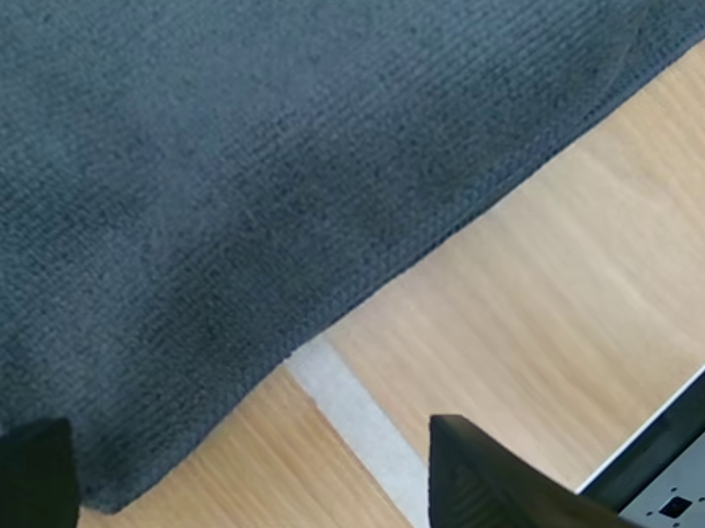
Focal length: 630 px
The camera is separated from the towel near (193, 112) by 5.5 inches.
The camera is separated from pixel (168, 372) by 5.1 inches.
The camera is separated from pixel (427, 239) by 5.9 inches.
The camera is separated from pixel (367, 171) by 5.4 inches.
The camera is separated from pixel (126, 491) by 5.1 inches.
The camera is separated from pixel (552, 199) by 6.7 inches.
